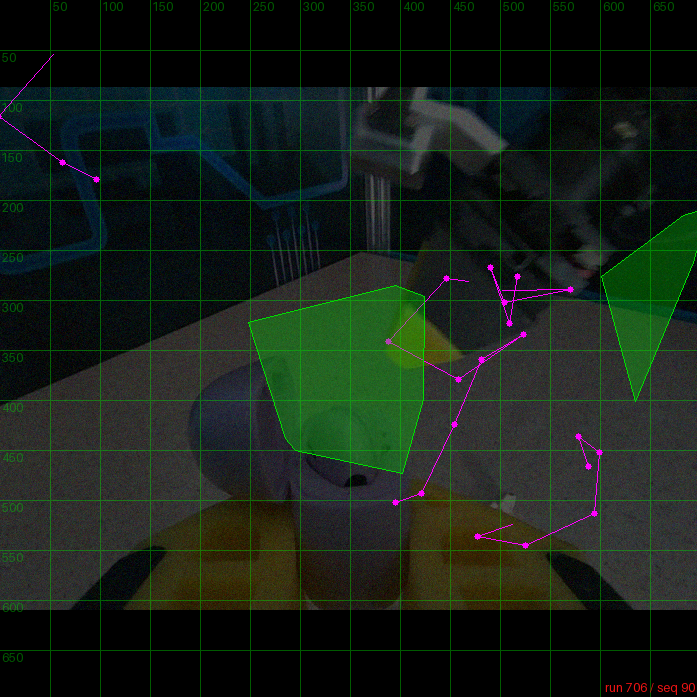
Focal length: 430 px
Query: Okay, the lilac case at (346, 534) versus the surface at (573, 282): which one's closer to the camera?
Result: lilac case at (346, 534)
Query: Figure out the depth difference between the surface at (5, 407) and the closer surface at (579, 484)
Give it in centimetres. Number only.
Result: 14.1
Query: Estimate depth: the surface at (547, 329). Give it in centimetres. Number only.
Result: 58.7
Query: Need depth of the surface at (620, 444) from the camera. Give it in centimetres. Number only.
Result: 39.1
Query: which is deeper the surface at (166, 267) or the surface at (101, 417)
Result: surface at (166, 267)
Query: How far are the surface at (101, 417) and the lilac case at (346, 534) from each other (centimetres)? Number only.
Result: 49.6
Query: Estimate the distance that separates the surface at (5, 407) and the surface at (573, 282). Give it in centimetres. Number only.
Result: 60.0
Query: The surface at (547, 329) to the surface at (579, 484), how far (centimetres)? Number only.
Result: 28.3
